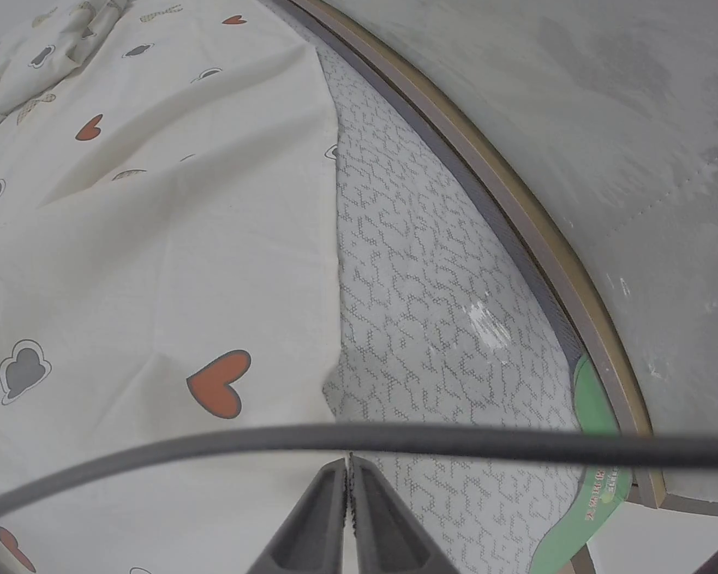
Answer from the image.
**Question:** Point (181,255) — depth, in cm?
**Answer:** 17.4 cm.

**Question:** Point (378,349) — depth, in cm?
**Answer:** 17.1 cm.

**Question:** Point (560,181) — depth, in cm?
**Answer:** 16.5 cm.

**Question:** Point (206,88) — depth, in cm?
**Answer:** 24.7 cm.

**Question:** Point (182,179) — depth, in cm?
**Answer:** 19.8 cm.

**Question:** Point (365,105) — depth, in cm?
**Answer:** 26.0 cm.

